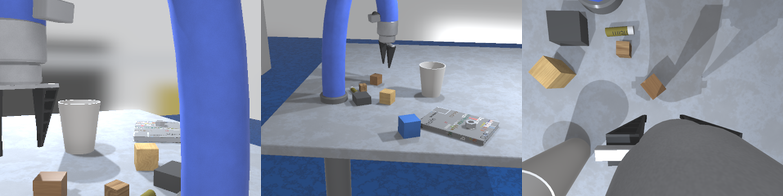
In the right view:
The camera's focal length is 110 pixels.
| the battery seen at 619,31 depth estimate (mm) | 196 |
| the surface at 717,30 observed depth (mm) | 211 |
| range to the surface at 615,21 (mm) | 207 |
| true distance the block seen at 653,86 to the surface at 633,42 (mm) | 98 |
